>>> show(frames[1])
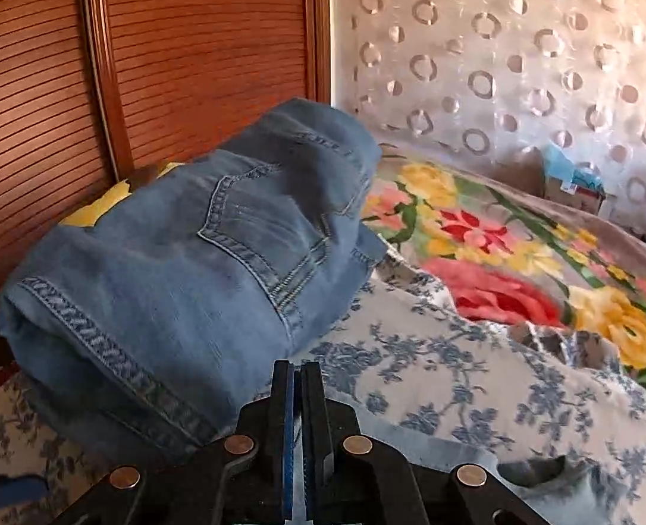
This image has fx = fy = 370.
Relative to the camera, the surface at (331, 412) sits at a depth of 3.7 in.
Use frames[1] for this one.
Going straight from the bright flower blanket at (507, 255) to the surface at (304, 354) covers 30.5 in.
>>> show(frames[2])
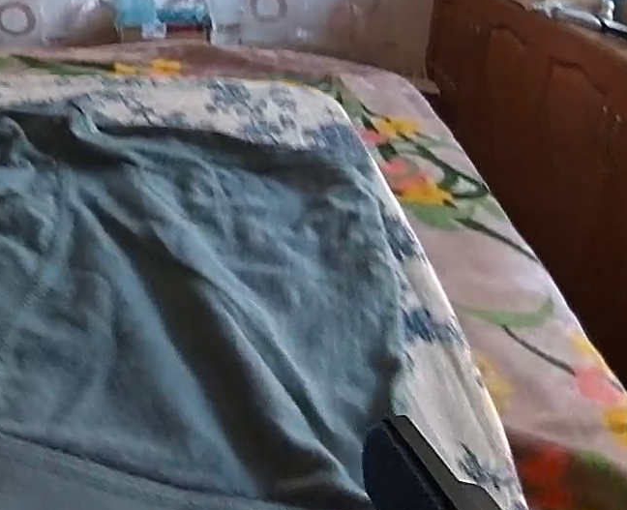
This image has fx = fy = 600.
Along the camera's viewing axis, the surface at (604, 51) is 51.1 in out.
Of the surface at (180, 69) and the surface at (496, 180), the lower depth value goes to the surface at (180, 69).
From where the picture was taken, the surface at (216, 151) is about 10.6 in away.
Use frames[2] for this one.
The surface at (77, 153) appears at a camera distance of 9.8 in.
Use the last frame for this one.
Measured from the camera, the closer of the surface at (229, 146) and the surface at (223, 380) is the surface at (223, 380).
